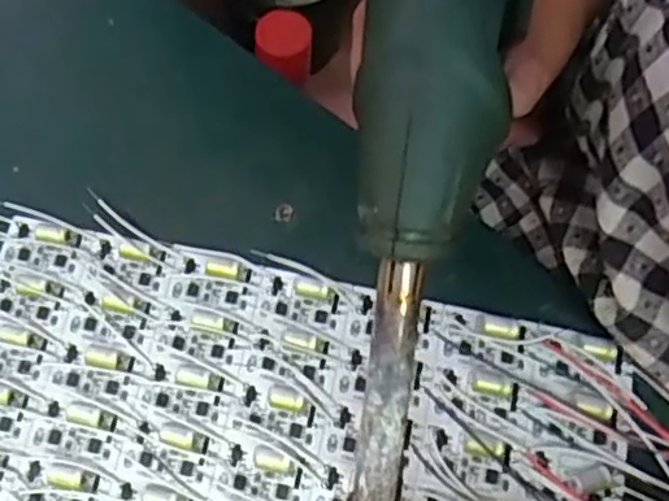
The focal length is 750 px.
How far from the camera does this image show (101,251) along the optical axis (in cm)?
29.2

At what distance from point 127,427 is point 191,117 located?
0.441 ft

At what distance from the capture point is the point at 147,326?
279mm

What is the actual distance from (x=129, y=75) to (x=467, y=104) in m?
0.176

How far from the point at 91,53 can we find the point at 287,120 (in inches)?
3.61

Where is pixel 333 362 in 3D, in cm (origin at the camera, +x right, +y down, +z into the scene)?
(-0.2, 4.2, 28.1)

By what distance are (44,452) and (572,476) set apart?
18.7 cm

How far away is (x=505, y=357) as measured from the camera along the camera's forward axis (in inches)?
11.30

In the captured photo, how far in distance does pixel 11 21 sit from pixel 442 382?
0.240m

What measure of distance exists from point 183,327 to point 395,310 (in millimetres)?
99

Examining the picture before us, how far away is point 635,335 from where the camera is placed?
9.90 inches

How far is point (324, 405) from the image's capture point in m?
0.274

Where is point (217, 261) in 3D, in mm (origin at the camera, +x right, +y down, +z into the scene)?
(-46, 5, 287)

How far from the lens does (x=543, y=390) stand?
0.285 metres

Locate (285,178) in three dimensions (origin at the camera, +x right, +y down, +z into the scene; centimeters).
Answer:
(-2.2, -2.9, 31.2)

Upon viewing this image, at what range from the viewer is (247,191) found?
1.013 feet

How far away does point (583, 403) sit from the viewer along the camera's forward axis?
27.8 cm

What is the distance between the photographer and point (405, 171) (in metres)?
0.204
